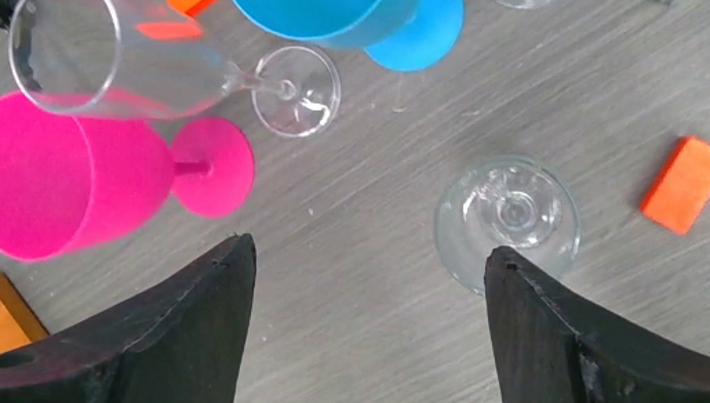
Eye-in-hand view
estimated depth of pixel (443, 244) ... 39.3 cm
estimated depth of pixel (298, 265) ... 43.3 cm
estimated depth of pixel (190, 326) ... 10.2 cm
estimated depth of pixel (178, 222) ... 46.4 cm
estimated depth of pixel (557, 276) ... 37.1 cm
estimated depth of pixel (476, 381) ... 39.7 cm
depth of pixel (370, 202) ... 41.1 cm
